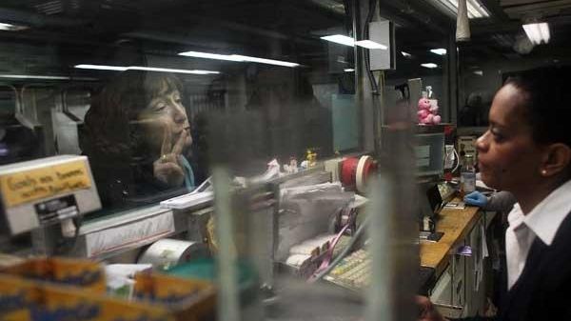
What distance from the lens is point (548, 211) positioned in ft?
3.96

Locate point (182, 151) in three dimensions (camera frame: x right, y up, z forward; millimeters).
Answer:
(-422, 35, 1885)

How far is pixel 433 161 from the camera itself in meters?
3.12

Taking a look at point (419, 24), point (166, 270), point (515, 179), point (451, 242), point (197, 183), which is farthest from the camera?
point (419, 24)

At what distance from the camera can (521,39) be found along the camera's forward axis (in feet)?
17.9

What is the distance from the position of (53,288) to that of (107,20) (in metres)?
2.23

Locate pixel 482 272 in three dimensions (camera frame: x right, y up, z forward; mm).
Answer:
(1614, -918, 3766)

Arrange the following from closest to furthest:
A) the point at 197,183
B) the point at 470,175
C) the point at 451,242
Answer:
the point at 197,183 < the point at 451,242 < the point at 470,175

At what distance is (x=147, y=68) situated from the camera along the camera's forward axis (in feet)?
7.02

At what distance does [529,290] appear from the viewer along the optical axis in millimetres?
1159

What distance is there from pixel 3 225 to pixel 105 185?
0.79 metres

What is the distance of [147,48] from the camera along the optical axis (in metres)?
2.48

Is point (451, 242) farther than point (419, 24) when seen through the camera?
No

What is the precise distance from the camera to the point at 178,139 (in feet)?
6.17

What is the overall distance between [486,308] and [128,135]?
3.41 m

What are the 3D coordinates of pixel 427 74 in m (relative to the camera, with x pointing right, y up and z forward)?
(1.70, 1.03, 5.52)

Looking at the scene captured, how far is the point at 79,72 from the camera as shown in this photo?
2.17 meters

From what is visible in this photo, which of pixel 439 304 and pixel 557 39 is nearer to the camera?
pixel 439 304

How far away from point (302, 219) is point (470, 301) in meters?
1.98

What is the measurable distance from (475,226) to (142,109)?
2.52 meters

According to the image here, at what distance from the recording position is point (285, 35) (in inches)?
128

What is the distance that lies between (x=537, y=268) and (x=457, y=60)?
508 cm
